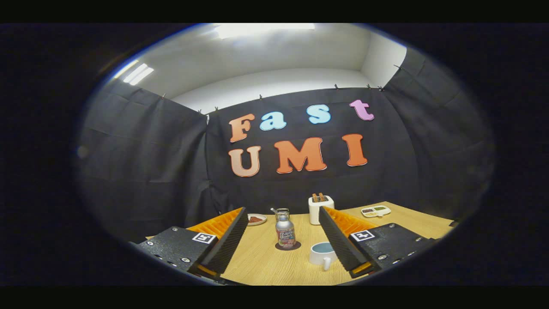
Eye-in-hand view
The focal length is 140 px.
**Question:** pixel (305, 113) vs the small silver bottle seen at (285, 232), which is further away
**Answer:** Pixel (305, 113).

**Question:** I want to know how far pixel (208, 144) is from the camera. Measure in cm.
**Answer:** 109.1 centimeters.

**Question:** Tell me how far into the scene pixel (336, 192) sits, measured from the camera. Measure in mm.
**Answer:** 809 millimeters.

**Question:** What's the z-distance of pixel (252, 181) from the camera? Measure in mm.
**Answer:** 959 millimeters.

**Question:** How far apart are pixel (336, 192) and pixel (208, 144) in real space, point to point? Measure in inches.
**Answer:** 42.0 inches.

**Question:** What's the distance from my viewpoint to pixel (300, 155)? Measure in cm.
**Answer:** 88.5 centimeters.

